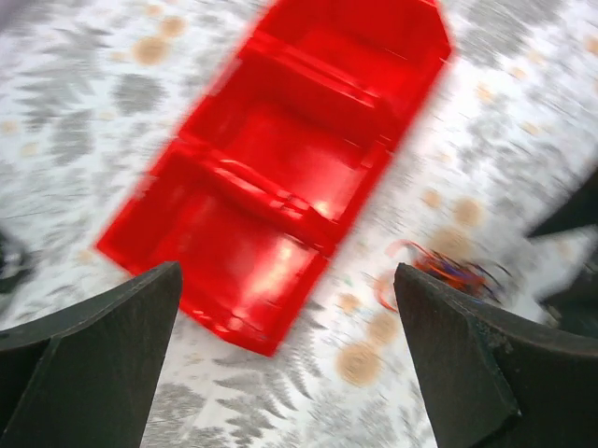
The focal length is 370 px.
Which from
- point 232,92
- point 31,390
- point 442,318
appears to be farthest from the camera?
point 232,92

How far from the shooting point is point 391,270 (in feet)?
1.210

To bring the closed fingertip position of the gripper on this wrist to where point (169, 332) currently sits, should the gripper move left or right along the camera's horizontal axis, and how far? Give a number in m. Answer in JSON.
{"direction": "left", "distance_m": 0.045}

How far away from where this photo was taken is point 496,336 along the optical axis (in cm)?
7.8

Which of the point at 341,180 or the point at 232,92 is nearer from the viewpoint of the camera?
the point at 232,92

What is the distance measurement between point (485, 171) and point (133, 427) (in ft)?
1.289

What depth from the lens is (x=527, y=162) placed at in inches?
15.08

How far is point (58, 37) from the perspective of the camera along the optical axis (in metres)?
0.453

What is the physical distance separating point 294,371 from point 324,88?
10.55 inches

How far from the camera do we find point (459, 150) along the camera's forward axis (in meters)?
0.391

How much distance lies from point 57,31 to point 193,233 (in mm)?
325

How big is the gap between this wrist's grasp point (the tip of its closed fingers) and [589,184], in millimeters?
213

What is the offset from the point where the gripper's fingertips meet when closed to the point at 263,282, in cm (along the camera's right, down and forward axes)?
(-2.7, 3.8, 22.3)

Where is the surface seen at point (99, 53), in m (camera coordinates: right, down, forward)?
(-0.236, -0.213, 0.445)

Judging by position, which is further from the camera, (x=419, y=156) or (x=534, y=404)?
(x=419, y=156)

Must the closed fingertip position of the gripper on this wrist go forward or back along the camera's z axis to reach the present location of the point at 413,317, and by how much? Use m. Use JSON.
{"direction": "back", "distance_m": 0.022}

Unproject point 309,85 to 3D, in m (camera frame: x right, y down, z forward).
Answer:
(0.017, -0.133, 0.342)

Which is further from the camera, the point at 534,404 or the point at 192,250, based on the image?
the point at 192,250

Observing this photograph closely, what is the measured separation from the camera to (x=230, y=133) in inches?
15.52

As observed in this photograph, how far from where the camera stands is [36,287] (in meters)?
0.387

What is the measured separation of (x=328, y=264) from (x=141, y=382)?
0.247 meters

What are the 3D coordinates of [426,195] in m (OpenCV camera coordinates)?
(0.141, -0.033, 0.382)

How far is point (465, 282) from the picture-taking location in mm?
356

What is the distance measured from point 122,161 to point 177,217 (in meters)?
0.100

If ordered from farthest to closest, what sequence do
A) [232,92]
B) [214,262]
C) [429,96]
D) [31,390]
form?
[429,96]
[214,262]
[232,92]
[31,390]

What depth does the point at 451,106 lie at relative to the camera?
402mm

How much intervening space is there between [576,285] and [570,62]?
1.036ft
